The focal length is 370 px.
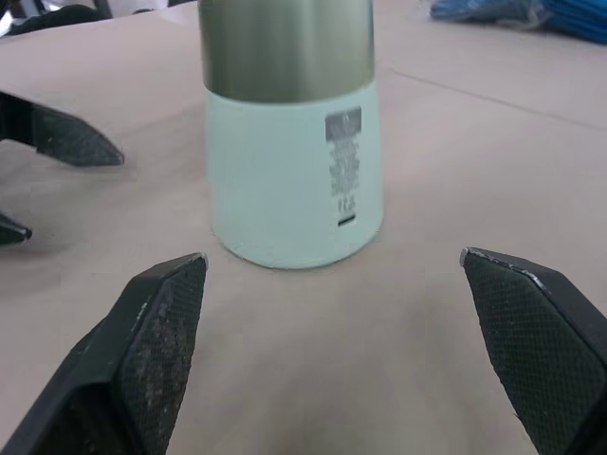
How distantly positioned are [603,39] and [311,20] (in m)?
0.410

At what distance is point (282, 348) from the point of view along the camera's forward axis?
12.9 cm

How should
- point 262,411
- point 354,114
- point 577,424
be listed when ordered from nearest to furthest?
point 577,424, point 262,411, point 354,114

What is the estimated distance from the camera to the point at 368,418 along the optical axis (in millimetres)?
109

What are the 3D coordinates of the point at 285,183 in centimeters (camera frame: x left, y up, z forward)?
(0.6, 1.8, 13.6)

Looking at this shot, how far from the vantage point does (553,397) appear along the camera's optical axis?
0.215 feet

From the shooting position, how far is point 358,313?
0.460 ft

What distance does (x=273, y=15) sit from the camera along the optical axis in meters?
0.111

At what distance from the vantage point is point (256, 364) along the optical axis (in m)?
0.122

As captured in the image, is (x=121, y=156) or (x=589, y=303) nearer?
(x=589, y=303)

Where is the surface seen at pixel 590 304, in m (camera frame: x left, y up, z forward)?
(-0.051, -0.013, 0.065)

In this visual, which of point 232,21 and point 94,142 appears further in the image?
point 94,142

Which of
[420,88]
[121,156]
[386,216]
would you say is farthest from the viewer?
[420,88]

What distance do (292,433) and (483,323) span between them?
0.199 ft

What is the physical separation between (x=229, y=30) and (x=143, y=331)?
0.320ft

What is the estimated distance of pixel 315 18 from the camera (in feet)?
0.369

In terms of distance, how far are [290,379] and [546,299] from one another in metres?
0.079

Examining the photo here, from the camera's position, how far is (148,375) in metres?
0.064

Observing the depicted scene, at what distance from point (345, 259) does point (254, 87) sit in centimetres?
8.0

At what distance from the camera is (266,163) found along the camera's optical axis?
134mm

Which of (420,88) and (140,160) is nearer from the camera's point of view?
(140,160)

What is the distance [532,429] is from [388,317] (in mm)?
67

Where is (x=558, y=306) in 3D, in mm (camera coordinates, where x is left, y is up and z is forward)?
(-46, -13, 65)
